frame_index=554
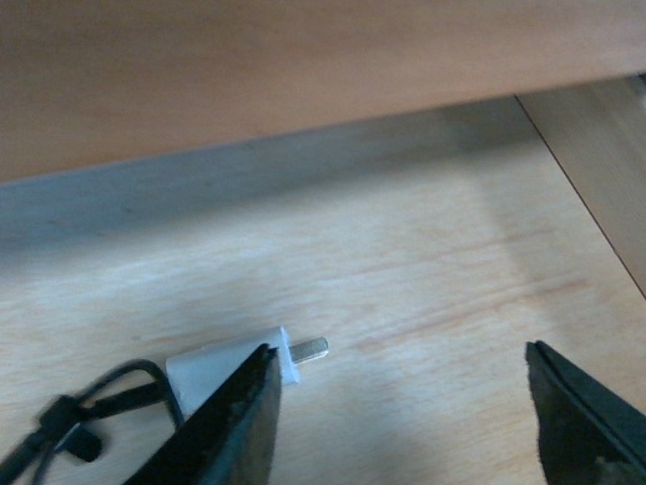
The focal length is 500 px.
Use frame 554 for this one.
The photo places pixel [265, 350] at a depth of 9.5 centimeters.
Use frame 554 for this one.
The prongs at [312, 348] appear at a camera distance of 24.7 centimeters.
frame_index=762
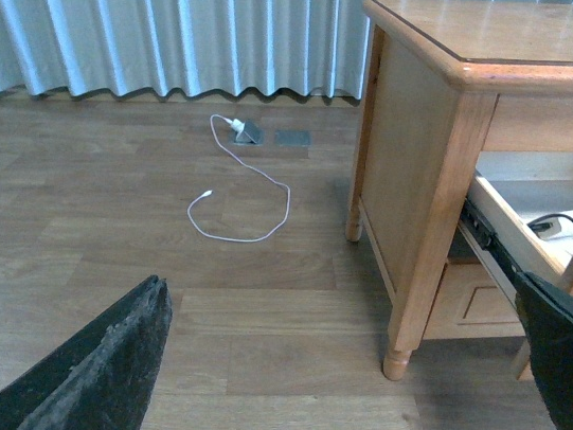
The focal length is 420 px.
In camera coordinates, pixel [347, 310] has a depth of 80.8 centimeters.
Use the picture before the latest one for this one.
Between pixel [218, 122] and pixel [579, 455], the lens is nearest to pixel [579, 455].
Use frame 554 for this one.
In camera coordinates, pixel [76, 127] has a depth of 12.8 centimeters.
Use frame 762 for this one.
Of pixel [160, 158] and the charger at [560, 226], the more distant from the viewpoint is pixel [160, 158].
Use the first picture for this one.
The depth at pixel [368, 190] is 29.7 centimeters.
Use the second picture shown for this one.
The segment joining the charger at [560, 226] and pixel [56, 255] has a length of 94.7 centimeters.
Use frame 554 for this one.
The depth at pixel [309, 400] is 23.8 centimeters.
